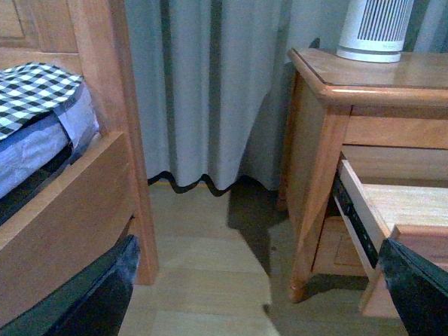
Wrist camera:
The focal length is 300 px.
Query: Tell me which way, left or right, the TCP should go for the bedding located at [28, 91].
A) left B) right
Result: A
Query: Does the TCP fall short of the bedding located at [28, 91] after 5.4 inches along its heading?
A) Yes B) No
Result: A
